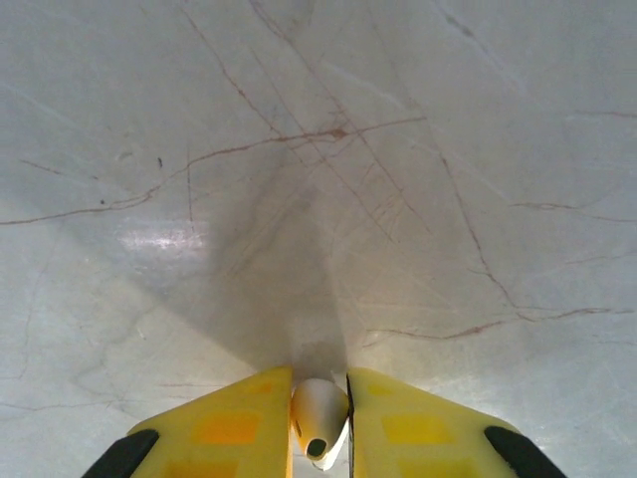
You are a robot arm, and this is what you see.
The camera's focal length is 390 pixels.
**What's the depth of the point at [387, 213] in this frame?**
roughly 2.9 in

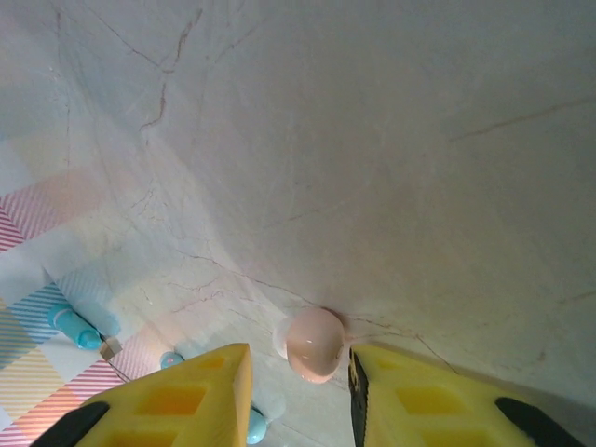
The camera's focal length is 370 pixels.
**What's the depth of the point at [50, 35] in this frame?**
roughly 5.1 in

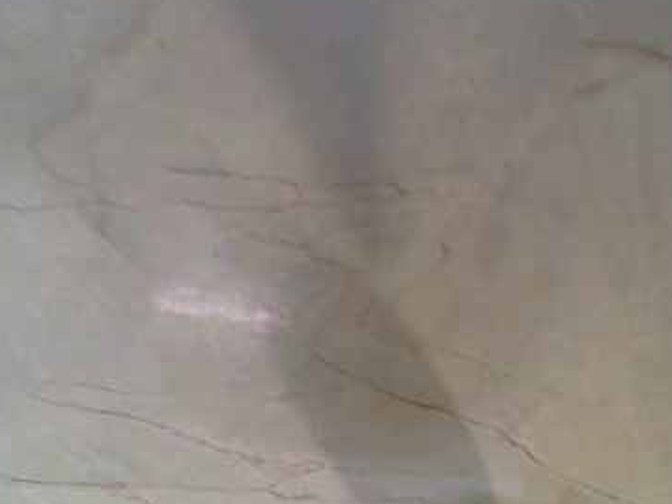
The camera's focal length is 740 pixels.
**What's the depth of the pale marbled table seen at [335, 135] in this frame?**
roughly 3.5 in

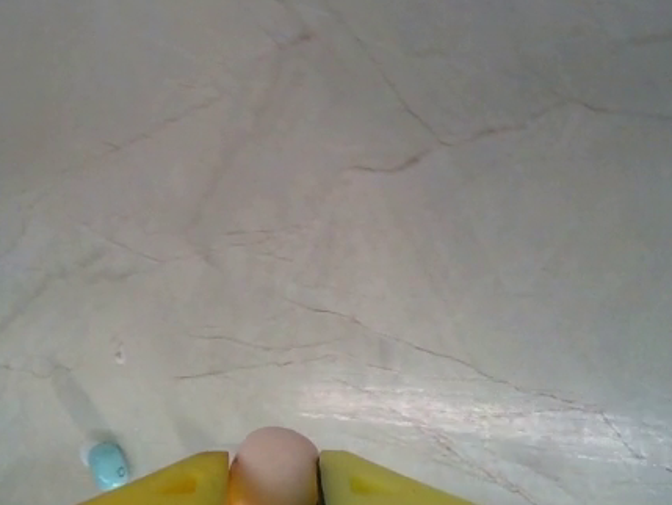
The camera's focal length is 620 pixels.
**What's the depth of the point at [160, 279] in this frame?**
roughly 9.8 in

